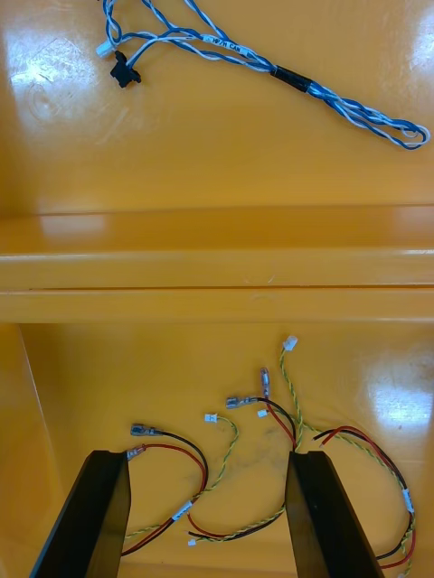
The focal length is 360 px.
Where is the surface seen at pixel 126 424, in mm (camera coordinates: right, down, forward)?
(-58, 95, 249)

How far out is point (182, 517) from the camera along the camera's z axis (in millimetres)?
280

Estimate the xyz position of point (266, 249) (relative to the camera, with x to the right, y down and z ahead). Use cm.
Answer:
(2.1, -1.5, 13.3)

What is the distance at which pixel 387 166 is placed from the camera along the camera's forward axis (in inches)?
6.91

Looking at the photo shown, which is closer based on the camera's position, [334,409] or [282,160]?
[282,160]

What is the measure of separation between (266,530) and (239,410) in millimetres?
121

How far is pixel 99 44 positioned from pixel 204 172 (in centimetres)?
7.6

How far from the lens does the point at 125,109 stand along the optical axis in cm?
17.5

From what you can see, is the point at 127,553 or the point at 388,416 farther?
the point at 127,553

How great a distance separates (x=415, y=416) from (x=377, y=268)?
152 mm

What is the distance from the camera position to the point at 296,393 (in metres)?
0.229

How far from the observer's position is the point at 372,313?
137 millimetres

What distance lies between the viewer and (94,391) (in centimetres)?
24.1

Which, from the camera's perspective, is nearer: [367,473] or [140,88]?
[140,88]

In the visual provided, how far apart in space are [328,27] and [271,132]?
0.048 metres

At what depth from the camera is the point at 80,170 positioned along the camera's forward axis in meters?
0.187

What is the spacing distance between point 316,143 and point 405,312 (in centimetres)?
9.2

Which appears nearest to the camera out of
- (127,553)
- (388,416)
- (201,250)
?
(201,250)

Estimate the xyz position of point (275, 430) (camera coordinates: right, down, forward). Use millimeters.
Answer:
(45, 96, 241)

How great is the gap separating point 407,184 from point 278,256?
9.5 centimetres

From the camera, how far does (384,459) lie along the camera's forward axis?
244 millimetres

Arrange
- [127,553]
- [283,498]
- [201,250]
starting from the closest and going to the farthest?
[201,250] < [283,498] < [127,553]

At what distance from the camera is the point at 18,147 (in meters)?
0.185
